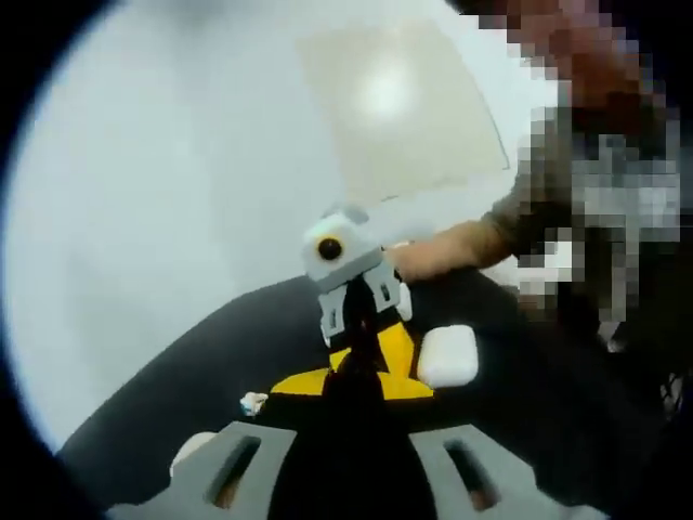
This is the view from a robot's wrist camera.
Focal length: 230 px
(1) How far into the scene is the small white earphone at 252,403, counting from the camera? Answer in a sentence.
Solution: The range from the camera to the small white earphone at 252,403 is 6.2 inches.
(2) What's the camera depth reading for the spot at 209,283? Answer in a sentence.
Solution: From where the picture was taken, the spot at 209,283 is about 25.7 inches away.
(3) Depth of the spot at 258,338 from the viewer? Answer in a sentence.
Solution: The range from the camera to the spot at 258,338 is 13.0 inches.
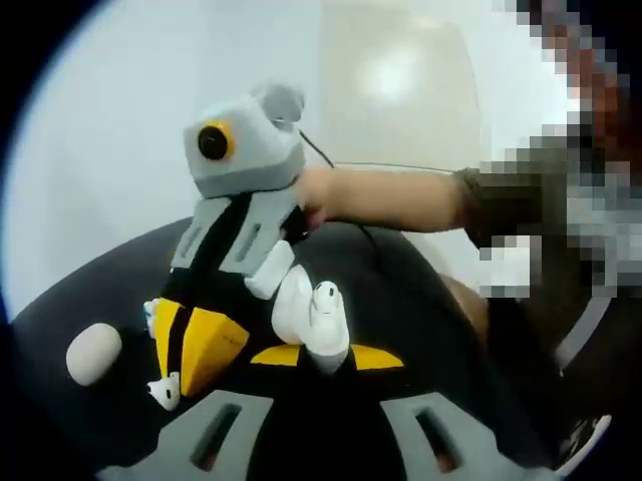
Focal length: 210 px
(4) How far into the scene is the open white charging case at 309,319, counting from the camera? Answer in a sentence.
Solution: The range from the camera to the open white charging case at 309,319 is 4.1 inches.
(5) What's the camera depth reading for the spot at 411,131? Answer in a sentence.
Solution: From where the picture was taken, the spot at 411,131 is about 23.6 inches away.
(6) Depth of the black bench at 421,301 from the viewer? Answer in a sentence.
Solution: The range from the camera to the black bench at 421,301 is 6.7 inches.
